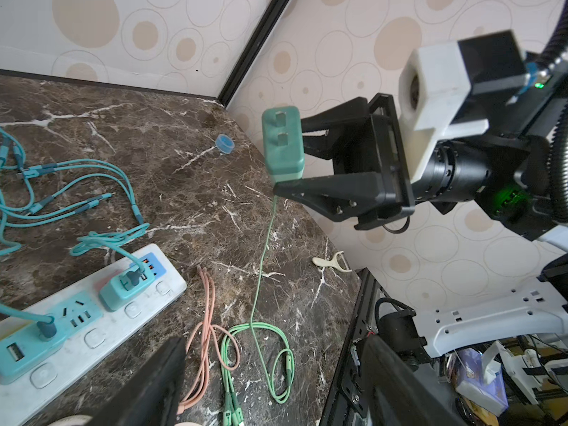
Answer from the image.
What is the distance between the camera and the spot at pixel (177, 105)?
about 23.6 inches
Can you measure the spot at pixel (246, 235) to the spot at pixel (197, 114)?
about 14.3 inches
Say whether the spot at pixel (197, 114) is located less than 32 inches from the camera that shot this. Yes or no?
yes
